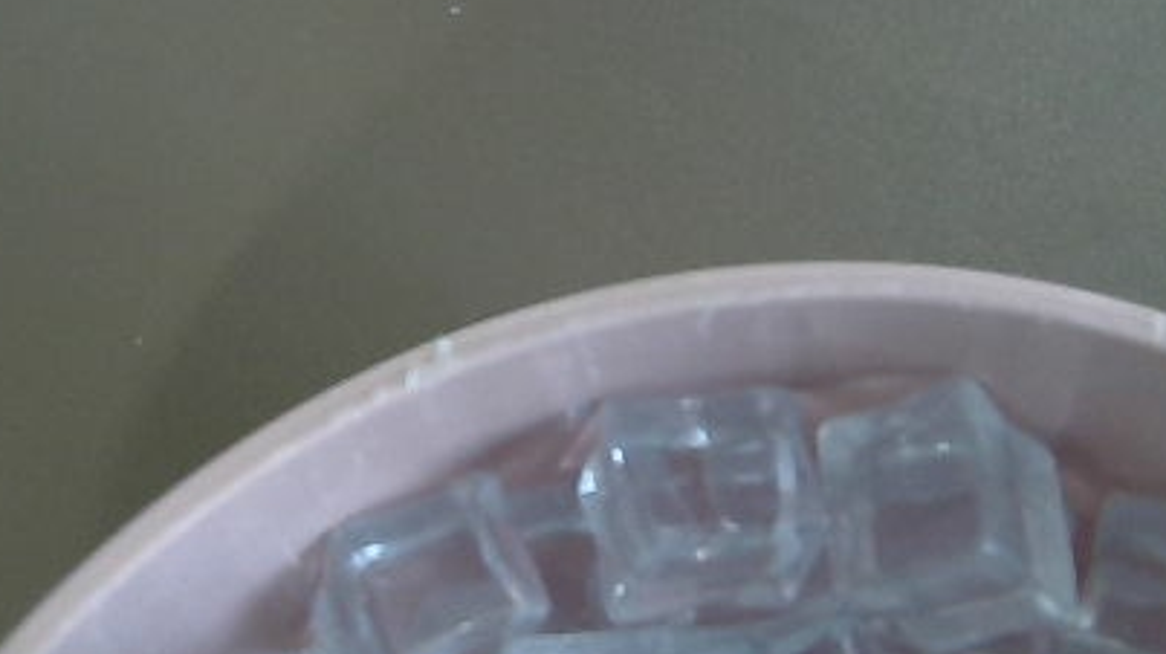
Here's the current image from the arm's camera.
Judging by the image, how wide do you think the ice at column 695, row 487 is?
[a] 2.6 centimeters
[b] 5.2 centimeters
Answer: a
